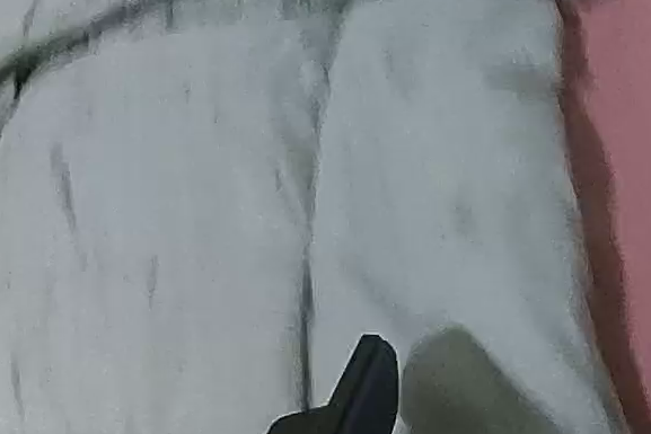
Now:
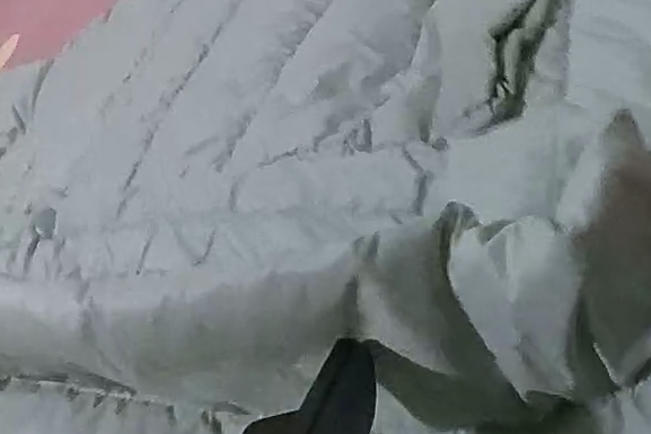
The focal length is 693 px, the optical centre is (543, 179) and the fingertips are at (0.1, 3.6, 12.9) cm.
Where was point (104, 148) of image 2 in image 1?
out of view
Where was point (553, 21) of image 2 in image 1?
out of view
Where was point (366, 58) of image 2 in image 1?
out of view
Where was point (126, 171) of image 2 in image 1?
[28, 5]
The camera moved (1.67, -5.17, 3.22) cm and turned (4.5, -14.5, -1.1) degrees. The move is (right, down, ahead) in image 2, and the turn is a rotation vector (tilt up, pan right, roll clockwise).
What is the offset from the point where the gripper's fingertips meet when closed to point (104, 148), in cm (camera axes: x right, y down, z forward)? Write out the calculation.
Same point in image 1: out of view, so can't triangulate
Depth by eye ≈ 26.7 cm
Right of the camera ≈ -19.8 cm
Down from the camera ≈ -1.4 cm
From the fingertips = (right, down, depth) − fingertips = (-19.8, -1.4, 26.7) − (0.1, 3.6, 12.9) = (-19.9, -5.0, 13.8) cm
Between the fingers? no
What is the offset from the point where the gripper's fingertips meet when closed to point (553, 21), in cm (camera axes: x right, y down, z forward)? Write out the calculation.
Same point in image 1: out of view, so can't triangulate
Depth by eye ≈ 20.2 cm
Right of the camera = (x − centre x) × depth / focal length = (553 − 543) × 20.2 / 693 = 0.3 cm
Down from the camera = (y − centre y) × depth / focal length = (21 − 179) × 20.2 / 693 = -4.6 cm
From the fingertips = (right, down, depth) − fingertips = (0.3, -4.6, 20.2) − (0.1, 3.6, 12.9) = (0.2, -8.2, 7.3) cm
Between the fingers? no
